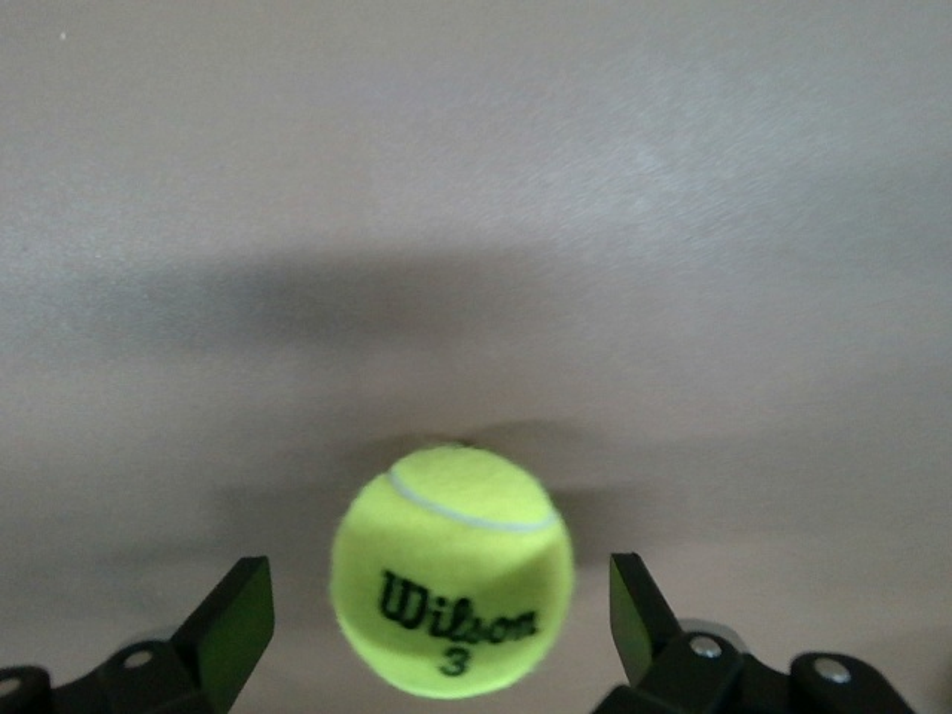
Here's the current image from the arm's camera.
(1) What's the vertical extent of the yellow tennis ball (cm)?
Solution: 6.2cm
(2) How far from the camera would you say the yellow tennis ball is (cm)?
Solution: 13.9cm
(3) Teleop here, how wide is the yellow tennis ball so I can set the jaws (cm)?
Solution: 6.5cm
